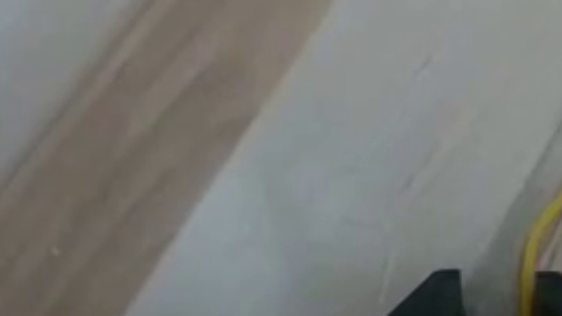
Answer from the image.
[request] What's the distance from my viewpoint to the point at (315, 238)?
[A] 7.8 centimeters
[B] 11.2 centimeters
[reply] B
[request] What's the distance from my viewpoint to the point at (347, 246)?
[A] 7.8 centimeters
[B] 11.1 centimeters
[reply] B
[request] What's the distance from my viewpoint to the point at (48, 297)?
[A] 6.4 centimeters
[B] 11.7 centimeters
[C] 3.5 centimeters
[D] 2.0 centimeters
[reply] B
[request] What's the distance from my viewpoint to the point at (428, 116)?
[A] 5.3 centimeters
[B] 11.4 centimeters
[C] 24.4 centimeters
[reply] B
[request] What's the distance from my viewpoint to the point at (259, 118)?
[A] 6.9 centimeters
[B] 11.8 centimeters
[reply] B
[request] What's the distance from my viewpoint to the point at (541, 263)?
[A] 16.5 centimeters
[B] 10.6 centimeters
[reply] B
